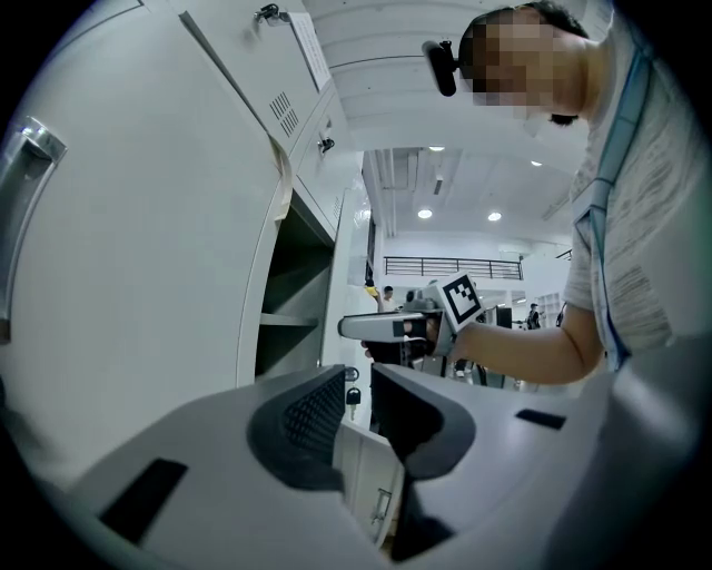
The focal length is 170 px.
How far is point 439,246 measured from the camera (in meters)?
5.389

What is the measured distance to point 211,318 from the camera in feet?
0.429

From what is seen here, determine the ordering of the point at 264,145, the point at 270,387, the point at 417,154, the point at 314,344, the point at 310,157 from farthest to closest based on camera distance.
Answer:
the point at 417,154, the point at 314,344, the point at 310,157, the point at 264,145, the point at 270,387

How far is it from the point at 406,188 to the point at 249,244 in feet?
16.730

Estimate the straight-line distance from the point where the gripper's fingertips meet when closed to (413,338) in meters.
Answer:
0.108

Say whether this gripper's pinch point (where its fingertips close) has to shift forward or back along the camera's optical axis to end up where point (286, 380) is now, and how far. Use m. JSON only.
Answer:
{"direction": "back", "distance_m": 0.031}

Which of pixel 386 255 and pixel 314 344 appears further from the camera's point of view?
pixel 386 255

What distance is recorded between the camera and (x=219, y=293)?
0.141 meters

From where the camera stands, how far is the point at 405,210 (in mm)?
5131

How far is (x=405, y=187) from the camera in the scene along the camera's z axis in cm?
421.7

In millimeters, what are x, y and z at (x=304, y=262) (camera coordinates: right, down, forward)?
(-173, -75, 534)

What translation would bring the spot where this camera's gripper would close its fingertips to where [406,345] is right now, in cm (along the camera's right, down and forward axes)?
(6.5, 3.7, 12.5)

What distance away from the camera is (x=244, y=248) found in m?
0.169

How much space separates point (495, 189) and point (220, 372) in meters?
5.847

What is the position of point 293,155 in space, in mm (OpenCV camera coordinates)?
(-109, -220, 233)

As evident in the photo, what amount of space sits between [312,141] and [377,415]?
444 mm

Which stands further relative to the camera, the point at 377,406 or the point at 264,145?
the point at 264,145

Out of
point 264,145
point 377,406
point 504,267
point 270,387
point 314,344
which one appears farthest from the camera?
point 504,267

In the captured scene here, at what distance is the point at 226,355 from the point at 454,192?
18.149 ft

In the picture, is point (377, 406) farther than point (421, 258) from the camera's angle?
No

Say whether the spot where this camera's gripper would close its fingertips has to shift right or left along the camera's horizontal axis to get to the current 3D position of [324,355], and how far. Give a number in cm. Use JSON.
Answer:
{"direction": "left", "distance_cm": 4.6}

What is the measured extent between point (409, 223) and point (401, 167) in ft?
6.916

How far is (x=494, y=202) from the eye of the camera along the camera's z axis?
12.554 ft

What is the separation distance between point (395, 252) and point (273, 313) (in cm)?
553.6

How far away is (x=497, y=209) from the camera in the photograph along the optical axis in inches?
158.85

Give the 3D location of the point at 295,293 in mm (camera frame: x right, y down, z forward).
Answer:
(-198, 27, 520)

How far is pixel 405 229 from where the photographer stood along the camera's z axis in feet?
18.832
